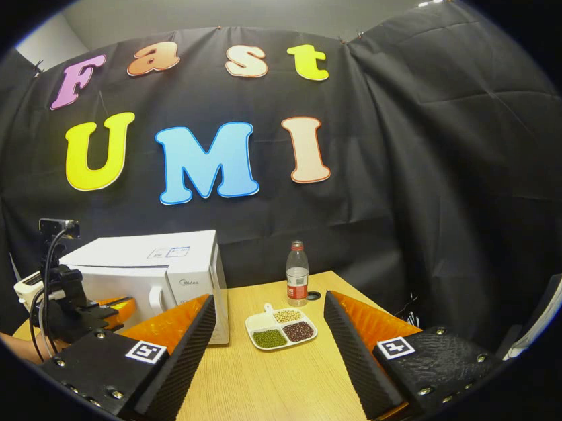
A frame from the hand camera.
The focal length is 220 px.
Which is the far one, point column 251, row 223 or point column 406, row 288?
=> Point column 406, row 288
Camera-wise, point column 215, row 262 or point column 152, row 74, which is closer?
=> Point column 215, row 262
Answer this for the image: point column 323, row 347 closer to the camera than point column 339, row 150? Reply YES or NO.
=> YES
What's the z-distance of point column 405, row 90 from the camera, in centimetres?
=> 66.8 centimeters
Distance of point column 152, row 74 relative to point column 405, row 90, in centimetres?
=> 105.4 centimeters
Please compute the straight-line distance between point column 339, row 150 and point column 215, row 262. (Unit: centimetres)
=> 68.8 centimeters
Determine the distance from point column 251, row 223 to point column 406, row 288. (Unit: centimetres)
=> 83.4 centimeters
